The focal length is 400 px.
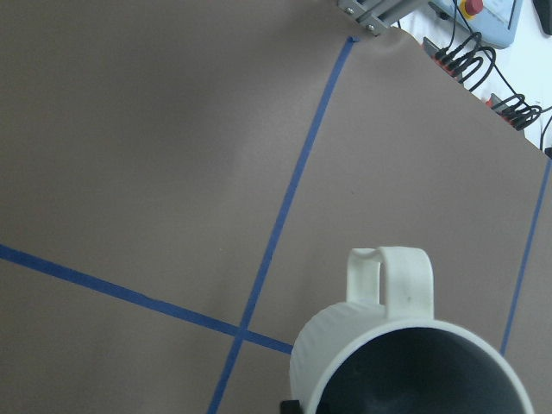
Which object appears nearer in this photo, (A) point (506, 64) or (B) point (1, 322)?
(B) point (1, 322)

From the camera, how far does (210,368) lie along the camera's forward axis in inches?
15.14

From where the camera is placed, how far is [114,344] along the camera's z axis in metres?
0.348

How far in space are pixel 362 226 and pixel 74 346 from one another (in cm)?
31.6

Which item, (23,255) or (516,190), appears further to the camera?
(516,190)

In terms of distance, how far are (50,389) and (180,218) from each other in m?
0.175

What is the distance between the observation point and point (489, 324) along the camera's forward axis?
561 millimetres

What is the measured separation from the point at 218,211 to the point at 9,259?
17.7 centimetres

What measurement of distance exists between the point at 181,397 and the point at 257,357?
8.1cm

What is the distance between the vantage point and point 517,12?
723mm

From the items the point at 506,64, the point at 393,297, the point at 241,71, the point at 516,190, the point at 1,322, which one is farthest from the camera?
the point at 506,64

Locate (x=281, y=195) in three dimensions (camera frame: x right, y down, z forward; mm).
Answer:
(5, -15, 424)

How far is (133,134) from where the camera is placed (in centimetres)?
36.0

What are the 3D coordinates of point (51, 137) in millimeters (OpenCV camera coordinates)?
(-186, -60, 332)

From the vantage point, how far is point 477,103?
562 mm

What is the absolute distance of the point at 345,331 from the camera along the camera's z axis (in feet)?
0.516

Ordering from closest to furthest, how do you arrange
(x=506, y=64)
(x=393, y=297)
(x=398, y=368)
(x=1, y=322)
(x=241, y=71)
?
(x=393, y=297)
(x=398, y=368)
(x=1, y=322)
(x=241, y=71)
(x=506, y=64)

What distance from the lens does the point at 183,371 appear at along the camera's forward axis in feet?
1.225

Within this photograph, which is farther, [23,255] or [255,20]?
[255,20]

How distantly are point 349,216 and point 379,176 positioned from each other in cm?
6.6

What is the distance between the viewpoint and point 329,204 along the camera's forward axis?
0.451m

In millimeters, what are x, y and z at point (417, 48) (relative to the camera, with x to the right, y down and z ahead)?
(180, -205, 512)

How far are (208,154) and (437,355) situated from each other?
0.277 m
